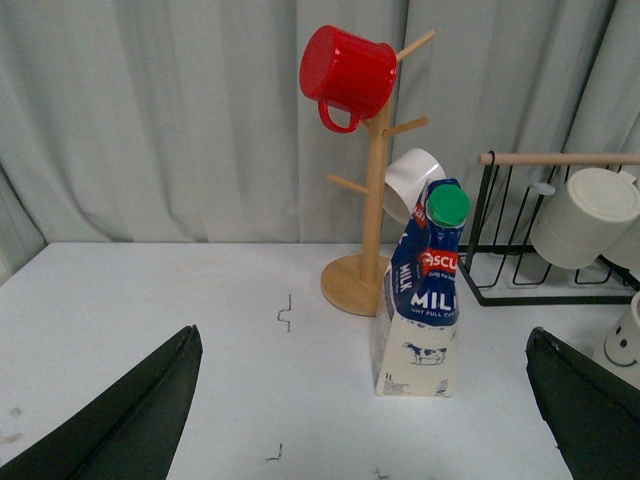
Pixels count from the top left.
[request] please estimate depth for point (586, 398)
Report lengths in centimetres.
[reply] 7.9 centimeters
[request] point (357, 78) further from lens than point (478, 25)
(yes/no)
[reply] No
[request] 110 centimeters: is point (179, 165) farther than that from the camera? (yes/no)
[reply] No
